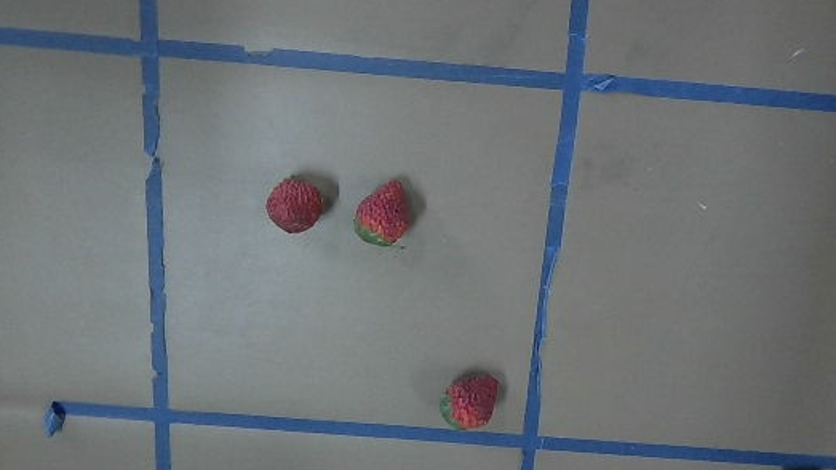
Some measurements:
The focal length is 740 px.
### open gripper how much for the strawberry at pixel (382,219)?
3.5 cm wide.

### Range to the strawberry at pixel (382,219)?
Around 42.4 cm.

